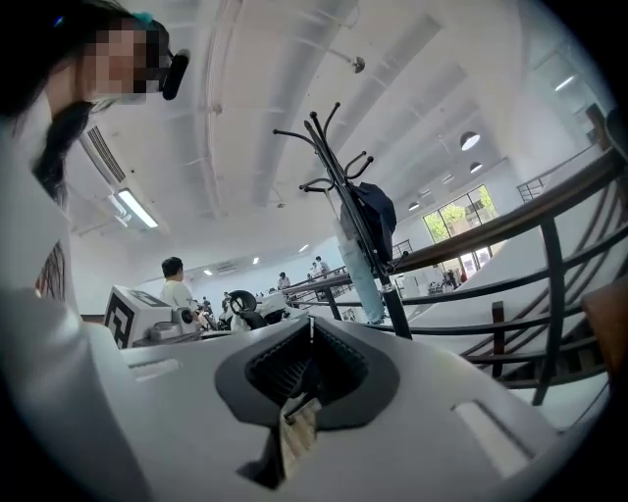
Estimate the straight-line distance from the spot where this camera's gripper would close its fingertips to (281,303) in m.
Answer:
2.02

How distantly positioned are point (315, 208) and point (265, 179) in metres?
1.86

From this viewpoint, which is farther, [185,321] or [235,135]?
[235,135]

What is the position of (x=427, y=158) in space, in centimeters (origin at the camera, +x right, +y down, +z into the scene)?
(348.6, -270.7, 344.8)

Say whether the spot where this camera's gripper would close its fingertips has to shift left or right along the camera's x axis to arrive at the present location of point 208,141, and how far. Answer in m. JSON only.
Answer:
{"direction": "left", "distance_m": 1.571}

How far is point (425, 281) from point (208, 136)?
26.369ft

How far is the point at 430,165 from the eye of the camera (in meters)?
3.71

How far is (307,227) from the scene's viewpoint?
4.53m

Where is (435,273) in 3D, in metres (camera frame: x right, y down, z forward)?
(5.070, 1.068, 5.085)

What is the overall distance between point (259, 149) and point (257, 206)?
177.4cm

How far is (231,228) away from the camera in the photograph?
3657 millimetres

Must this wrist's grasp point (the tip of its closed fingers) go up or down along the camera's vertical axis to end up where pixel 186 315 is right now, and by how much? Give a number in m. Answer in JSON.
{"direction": "down", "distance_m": 0.034}

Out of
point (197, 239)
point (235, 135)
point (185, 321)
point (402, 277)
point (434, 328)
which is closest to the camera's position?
point (185, 321)

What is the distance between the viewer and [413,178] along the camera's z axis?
173.35 inches

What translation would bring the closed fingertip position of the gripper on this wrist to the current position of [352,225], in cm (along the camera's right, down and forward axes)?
(14.5, -12.7, 39.2)

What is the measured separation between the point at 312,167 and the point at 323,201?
1.38m

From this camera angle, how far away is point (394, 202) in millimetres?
5689

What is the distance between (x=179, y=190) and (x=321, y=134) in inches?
127.87

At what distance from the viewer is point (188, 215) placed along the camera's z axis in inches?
113.73

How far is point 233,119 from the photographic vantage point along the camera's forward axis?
1626mm

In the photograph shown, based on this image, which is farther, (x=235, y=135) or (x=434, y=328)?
(x=235, y=135)

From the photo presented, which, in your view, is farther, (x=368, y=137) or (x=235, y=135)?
(x=368, y=137)

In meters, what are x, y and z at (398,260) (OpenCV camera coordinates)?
(0.285, 0.043, 0.450)

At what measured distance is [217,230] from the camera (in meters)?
3.51

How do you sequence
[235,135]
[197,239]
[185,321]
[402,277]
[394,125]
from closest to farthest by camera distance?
1. [185,321]
2. [235,135]
3. [394,125]
4. [197,239]
5. [402,277]

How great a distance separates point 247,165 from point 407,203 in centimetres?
593.9

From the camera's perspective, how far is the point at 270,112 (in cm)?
178.9
